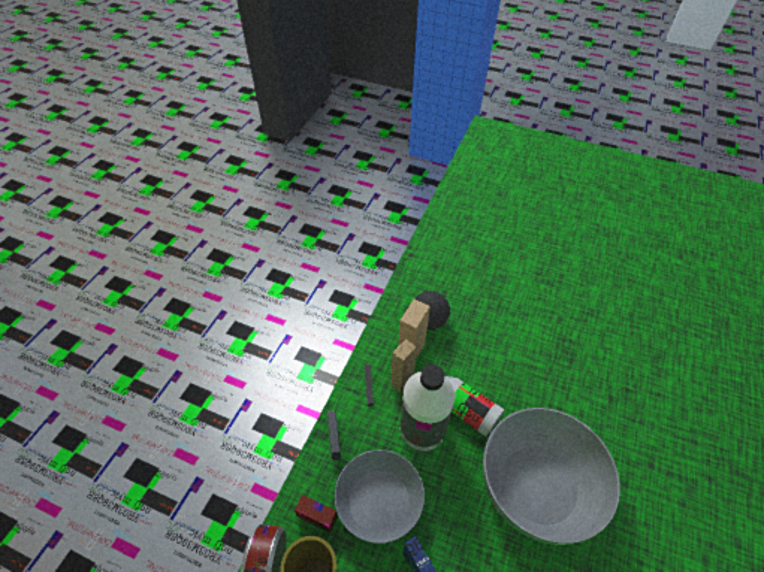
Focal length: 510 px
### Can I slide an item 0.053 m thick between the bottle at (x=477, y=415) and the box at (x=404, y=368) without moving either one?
No.

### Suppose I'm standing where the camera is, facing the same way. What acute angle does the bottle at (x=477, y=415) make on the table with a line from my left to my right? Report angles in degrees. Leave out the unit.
39

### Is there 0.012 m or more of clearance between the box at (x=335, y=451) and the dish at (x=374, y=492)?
Yes.

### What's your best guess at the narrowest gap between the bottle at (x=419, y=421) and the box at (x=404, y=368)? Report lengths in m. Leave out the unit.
0.032

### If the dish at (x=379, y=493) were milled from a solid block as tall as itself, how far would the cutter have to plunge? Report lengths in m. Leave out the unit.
0.034

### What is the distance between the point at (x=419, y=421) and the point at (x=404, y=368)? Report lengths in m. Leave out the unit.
0.097

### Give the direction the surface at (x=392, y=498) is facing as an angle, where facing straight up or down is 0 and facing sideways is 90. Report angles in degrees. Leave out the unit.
0

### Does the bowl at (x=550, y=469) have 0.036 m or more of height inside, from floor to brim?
Yes.

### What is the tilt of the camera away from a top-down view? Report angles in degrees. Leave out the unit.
38

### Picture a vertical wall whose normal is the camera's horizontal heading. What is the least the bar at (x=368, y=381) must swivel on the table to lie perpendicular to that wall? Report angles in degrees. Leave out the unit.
6

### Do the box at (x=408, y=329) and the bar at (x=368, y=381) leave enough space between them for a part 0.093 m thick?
No.

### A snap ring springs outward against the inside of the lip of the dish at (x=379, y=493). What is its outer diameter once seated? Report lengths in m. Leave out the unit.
0.115

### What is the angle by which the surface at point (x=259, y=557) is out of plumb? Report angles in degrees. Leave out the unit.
89

